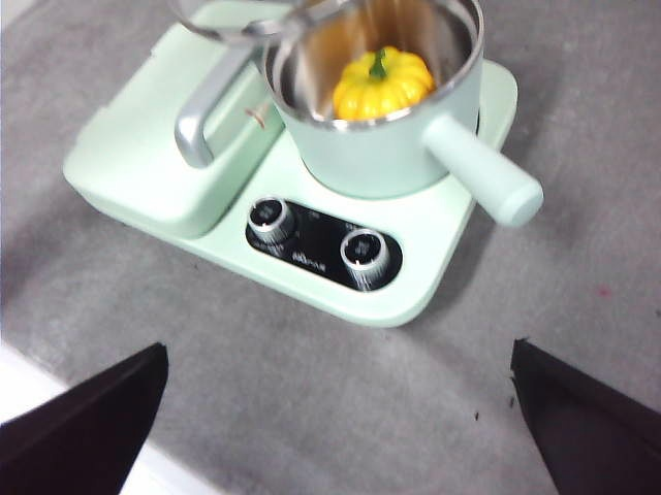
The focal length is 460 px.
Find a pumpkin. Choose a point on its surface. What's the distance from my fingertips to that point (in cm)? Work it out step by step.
Where the fingertips would meet: pixel (342, 357), depth ≈ 12.3 cm
Pumpkin: pixel (383, 85), depth ≈ 35.0 cm
Forward = object depth - fingertip depth = 35.0 - 12.3 = 22.7 cm
Right of the fingertips ≈ 3.3 cm
Down from the fingertips ≈ -15.1 cm
Total distance = √(forward² + right² + down²) = √(22.7² + 3.3² + (-15.1)²) = 27.5 cm
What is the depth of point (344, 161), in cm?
33.2
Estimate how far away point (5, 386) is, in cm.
42.7
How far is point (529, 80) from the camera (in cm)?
46.1
